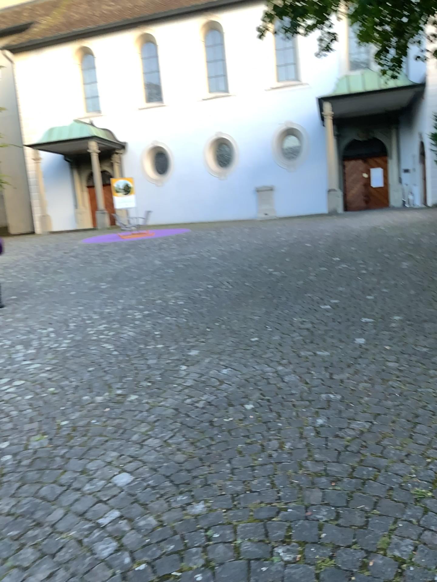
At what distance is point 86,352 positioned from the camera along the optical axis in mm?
4348

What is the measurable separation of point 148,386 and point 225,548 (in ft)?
5.62

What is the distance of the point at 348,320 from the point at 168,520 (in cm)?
291

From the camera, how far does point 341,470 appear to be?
218cm

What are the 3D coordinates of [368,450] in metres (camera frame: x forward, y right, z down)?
(2.31, 0.72, 0.78)

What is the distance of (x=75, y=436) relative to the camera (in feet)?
9.11

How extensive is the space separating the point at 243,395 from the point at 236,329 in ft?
5.01

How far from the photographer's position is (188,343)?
14.1 feet

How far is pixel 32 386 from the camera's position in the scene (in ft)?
12.0

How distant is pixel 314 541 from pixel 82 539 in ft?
2.98

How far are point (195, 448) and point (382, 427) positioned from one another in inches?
37.9

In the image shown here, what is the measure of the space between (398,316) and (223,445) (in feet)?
8.35

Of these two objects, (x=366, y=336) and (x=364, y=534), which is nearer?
(x=364, y=534)

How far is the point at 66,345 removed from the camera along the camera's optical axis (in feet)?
15.2

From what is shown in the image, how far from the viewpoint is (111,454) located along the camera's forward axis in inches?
99.7

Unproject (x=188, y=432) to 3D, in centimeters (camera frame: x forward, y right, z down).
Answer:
(267, -16, 81)

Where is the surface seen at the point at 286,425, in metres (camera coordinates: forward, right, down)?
(2.63, 0.37, 0.76)

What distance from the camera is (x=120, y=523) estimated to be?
1995 mm

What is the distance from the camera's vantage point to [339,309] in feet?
16.0
